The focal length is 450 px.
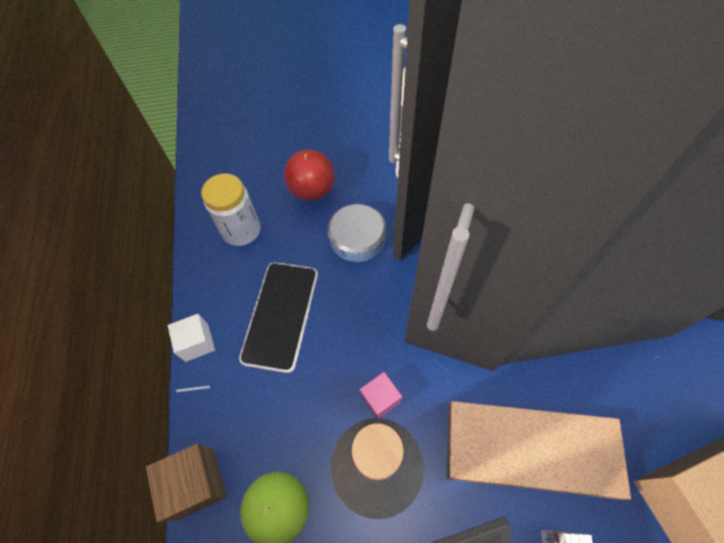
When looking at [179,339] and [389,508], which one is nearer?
[389,508]

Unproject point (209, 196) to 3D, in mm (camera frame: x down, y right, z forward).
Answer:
(-100, -204, 602)

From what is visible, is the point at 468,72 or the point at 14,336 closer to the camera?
the point at 468,72

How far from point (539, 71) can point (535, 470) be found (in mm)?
446

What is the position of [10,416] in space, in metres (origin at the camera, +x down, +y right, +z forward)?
(0.204, -0.494, 0.634)

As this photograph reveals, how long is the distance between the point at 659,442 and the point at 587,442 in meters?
0.101

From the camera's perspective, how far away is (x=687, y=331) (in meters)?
0.605

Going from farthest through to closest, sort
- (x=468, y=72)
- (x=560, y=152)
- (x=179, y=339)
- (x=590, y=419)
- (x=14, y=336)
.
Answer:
(x=14, y=336) > (x=179, y=339) > (x=590, y=419) > (x=560, y=152) > (x=468, y=72)

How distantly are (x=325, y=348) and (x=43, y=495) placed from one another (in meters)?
0.488

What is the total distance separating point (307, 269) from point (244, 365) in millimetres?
160

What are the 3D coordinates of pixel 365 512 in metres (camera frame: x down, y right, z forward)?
(0.185, 0.002, 0.346)

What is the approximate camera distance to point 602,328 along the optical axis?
0.511 m

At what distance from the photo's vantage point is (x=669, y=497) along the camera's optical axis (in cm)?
47.0

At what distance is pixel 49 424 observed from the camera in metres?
0.710

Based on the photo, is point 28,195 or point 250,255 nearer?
point 250,255

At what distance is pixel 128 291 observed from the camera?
104.8 centimetres

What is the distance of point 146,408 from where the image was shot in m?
1.041

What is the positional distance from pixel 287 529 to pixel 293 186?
448mm

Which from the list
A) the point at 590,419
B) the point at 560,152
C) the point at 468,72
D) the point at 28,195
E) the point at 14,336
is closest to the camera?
the point at 468,72

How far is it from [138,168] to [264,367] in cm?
89.1

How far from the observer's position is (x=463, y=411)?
0.538m

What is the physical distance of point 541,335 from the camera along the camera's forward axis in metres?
0.497

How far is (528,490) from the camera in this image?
20.55 inches
